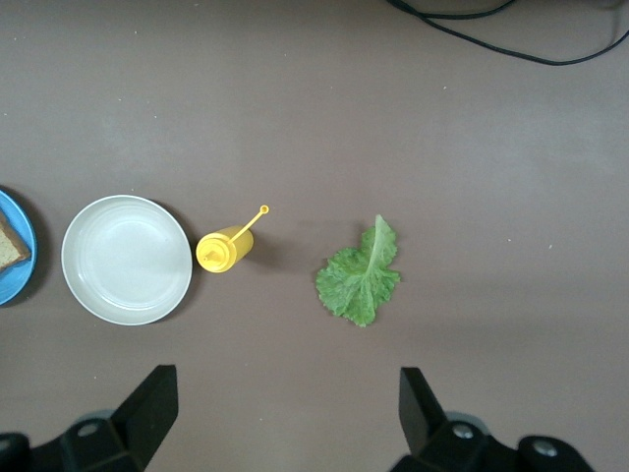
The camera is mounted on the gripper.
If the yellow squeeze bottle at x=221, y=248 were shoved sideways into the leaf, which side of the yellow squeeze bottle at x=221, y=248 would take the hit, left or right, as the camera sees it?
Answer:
Right
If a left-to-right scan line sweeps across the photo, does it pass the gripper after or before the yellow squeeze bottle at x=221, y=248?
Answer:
After
